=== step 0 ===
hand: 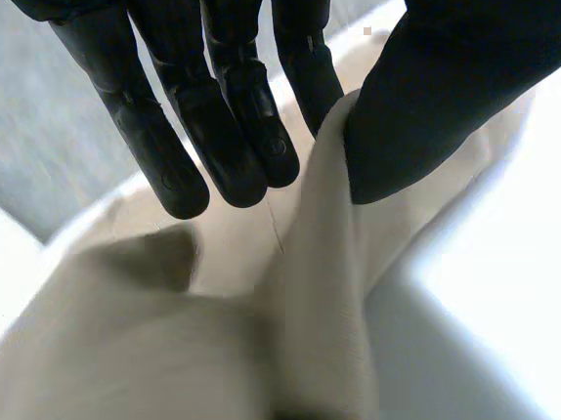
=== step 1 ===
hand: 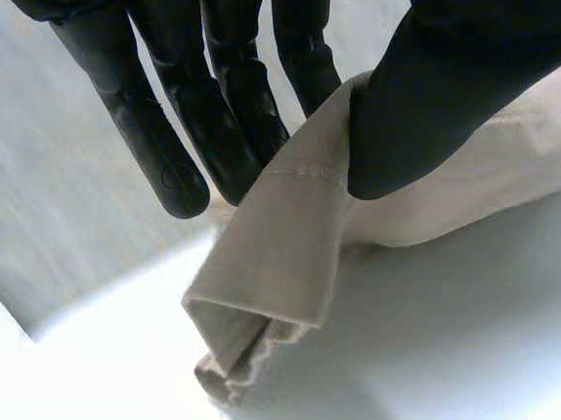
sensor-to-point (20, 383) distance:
51 cm
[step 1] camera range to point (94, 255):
70 cm
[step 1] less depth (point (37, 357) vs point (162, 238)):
point (37, 357)
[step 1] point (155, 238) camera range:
72 cm
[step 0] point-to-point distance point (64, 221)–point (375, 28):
53 cm
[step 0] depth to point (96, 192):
57 cm
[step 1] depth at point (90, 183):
67 cm
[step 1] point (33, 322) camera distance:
68 cm
